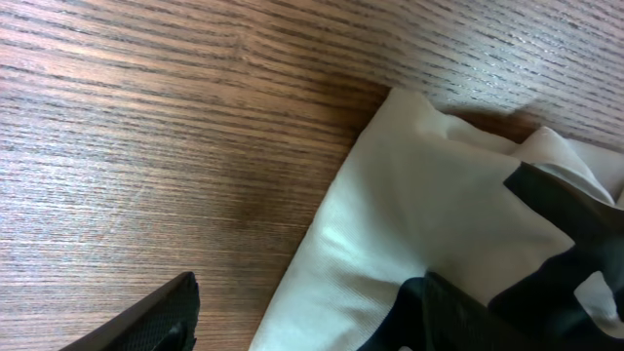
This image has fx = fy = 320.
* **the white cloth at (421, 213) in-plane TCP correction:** Right: 1.5 inches and up: 0.5 inches.
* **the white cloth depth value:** 4.2 inches.
